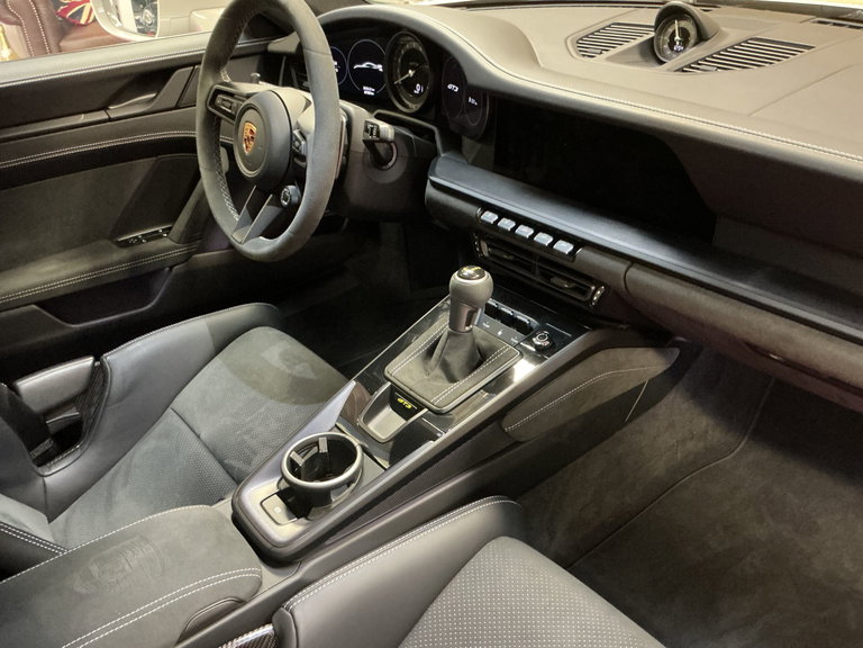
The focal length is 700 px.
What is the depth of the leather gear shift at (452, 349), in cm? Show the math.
Opposite edges: (490, 274), (405, 394)
Real span ≈ 16.7 cm
Span in pixels = sqrt((490 - 405)^2 + (394 - 274)^2) = 147 px
Distance = focal length * real span / span in pixels = 700 * 16.7 / 147 = 79.5 cm
